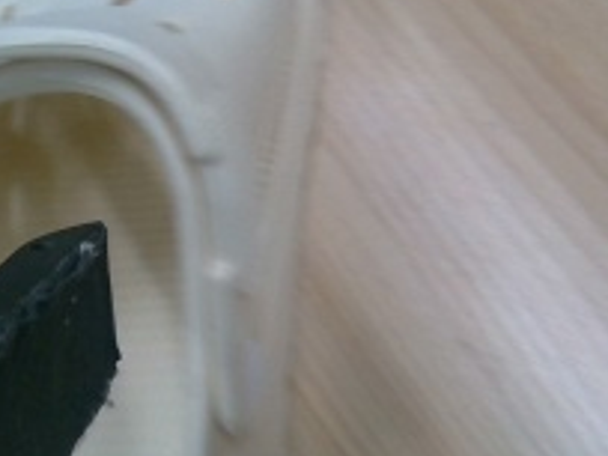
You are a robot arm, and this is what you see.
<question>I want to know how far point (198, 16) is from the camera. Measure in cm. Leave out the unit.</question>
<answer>15.8</answer>
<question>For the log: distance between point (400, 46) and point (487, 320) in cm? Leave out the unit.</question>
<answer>10.0</answer>
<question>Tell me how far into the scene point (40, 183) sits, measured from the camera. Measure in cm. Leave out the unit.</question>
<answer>20.6</answer>
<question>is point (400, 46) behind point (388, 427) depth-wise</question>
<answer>Yes.</answer>
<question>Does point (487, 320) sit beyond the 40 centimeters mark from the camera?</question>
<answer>No.</answer>
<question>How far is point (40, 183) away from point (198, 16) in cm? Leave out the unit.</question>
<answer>8.4</answer>
